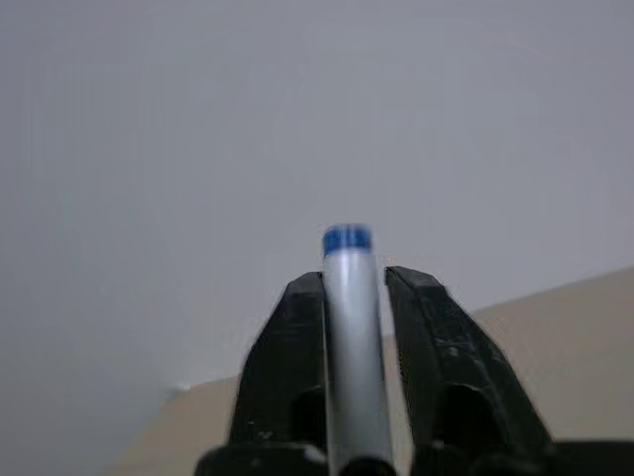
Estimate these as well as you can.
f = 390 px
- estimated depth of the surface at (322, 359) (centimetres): 6
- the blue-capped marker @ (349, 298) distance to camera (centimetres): 9
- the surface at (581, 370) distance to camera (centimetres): 40
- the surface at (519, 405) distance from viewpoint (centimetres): 6
